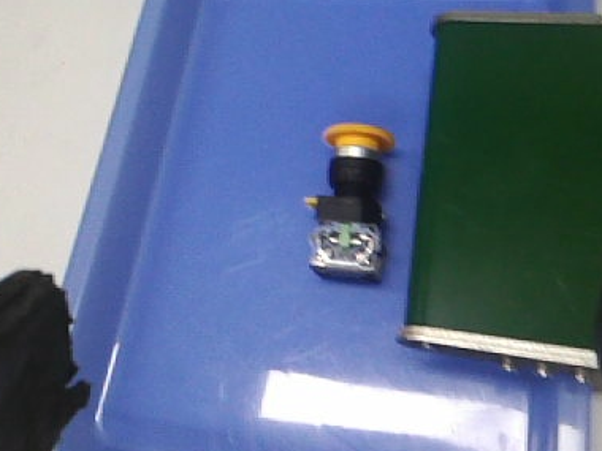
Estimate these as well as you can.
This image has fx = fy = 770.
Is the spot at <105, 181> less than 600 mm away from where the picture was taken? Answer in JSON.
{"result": true}
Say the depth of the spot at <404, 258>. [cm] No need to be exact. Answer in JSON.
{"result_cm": 40}
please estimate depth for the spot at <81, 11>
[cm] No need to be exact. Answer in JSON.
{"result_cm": 51}
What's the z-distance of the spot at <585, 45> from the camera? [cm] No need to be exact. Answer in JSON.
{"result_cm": 35}
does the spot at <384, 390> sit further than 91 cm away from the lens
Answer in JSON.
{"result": false}
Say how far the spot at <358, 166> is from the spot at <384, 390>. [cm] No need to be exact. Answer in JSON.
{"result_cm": 11}
